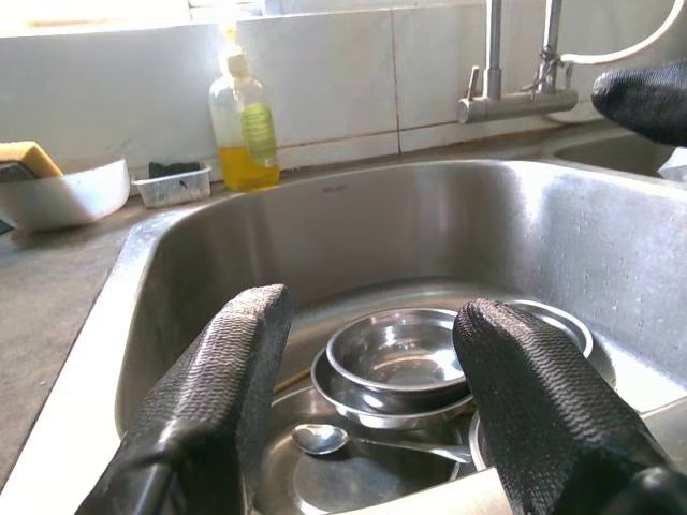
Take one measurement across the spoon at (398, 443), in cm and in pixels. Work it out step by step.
Real size ≈ 15.2 cm
Opposite edges: (292, 438), (468, 447)
Size in the image = √((468 − 292)² + (447 − 438)²) = 176 px
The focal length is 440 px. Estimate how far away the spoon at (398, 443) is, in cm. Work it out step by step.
Depth = focal length × real size ÷ size in the image = 440 × 15.2 ÷ 176 = 38.0 cm
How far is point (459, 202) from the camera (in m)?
0.570
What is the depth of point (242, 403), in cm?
6.2
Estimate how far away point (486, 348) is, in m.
0.088
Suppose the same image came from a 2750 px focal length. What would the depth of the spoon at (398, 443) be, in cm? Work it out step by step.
Depth = focal length × real size ÷ size in the image = 2750 × 15.2 ÷ 176 = 237.5 cm
